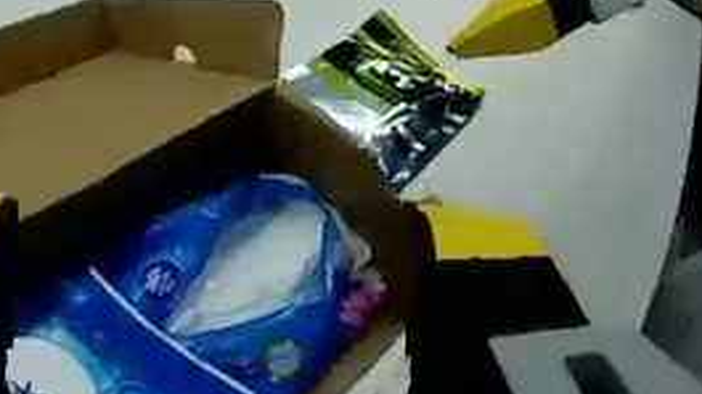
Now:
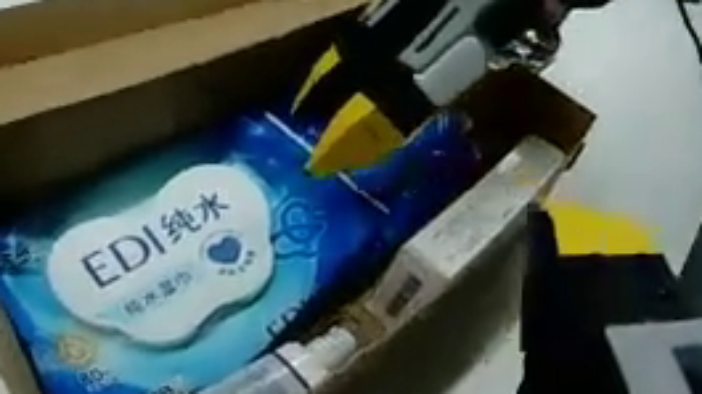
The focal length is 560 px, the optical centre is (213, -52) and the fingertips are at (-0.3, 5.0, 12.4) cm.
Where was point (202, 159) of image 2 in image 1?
[16, 331]
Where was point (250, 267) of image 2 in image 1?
out of view
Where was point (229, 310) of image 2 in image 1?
out of view
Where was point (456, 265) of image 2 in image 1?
out of view
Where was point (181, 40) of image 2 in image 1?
out of view
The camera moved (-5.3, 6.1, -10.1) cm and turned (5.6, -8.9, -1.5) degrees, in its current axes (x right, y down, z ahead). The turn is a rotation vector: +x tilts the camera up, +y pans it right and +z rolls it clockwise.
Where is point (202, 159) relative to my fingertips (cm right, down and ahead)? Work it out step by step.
Match in image 1: (16, 331)
Lens distortion: too large to triangulate
Depth by eye ≈ 26.9 cm
Right of the camera ≈ -0.6 cm
Down from the camera ≈ 10.7 cm
From the fingertips = (right, down, depth) - fingertips = (-0.6, 10.7, 26.9) - (-0.3, 5.0, 12.4) = (-0.3, 5.7, 14.5) cm
Is that point where the fingertips would close? no
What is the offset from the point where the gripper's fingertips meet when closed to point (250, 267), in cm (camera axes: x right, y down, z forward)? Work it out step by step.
Match in image 1: out of view, so can't triangulate
Depth by eye ≈ 22.1 cm
Right of the camera ≈ 1.6 cm
Down from the camera ≈ 14.3 cm
From the fingertips = (right, down, depth) - fingertips = (1.6, 14.3, 22.1) - (-0.3, 5.0, 12.4) = (1.9, 9.3, 9.7) cm
Is that point where the fingertips would close? no
